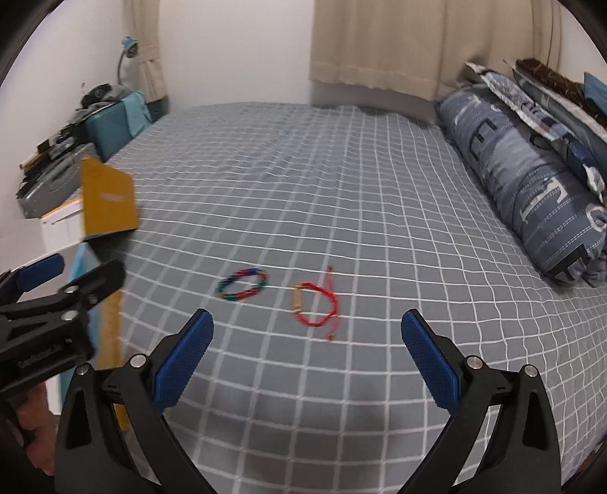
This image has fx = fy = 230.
1. Would you say the surface at (252, 200) lies more than 1000mm from where the camera is? Yes or no?
No.
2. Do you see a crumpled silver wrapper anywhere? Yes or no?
No.
3. How far does the camera sit from the surface at (427, 421)?
About 188mm.
4. In the actual world, the surface at (404, 216) is how far from the bed at (342, 171)? Not visible? Then just say "N/A".
About 228mm.
